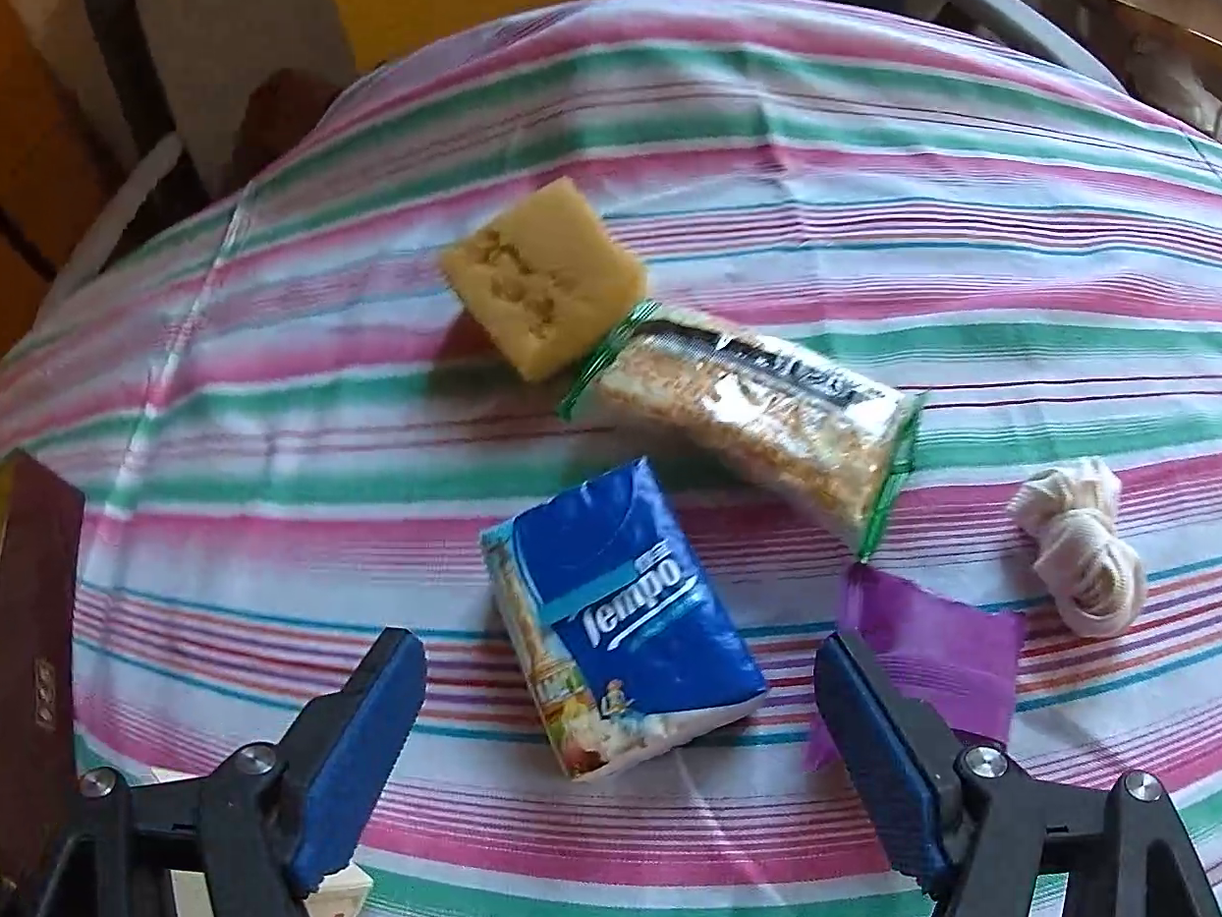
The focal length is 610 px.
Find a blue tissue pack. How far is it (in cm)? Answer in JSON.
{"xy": [631, 652], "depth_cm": 13.9}
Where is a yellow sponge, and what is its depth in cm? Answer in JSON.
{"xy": [543, 279], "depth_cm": 19.8}
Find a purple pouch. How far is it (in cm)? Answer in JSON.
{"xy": [942, 652], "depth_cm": 11.7}
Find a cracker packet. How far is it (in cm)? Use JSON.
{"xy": [810, 429], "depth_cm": 15.7}
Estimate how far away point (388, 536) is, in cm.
19.6
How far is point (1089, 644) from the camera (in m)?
0.134
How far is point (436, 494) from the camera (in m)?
0.201
